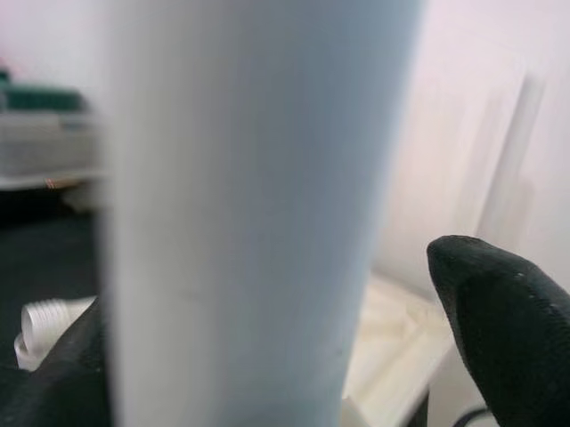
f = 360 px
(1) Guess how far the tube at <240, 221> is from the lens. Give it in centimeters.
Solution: 8.2 centimeters
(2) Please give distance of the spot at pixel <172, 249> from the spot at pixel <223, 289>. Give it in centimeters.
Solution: 1.4 centimeters
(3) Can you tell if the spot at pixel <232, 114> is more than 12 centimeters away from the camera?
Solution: No
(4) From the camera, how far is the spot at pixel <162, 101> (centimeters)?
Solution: 8.7 centimeters
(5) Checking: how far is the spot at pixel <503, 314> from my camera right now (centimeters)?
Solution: 6.9 centimeters
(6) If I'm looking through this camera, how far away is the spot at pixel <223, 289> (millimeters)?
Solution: 79 millimeters
